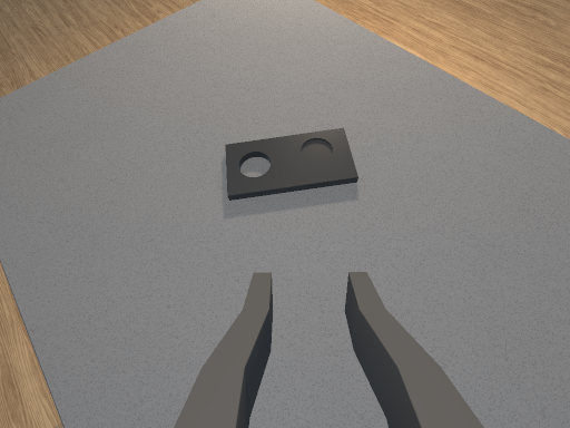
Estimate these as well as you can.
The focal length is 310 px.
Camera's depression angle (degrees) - 61°
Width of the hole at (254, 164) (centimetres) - 3.9 cm
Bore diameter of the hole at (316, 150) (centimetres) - 3.9 cm
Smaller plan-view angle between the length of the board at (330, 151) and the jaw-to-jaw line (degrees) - 7°
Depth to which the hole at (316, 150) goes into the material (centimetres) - 0.3 cm
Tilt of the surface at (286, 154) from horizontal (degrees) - 0°
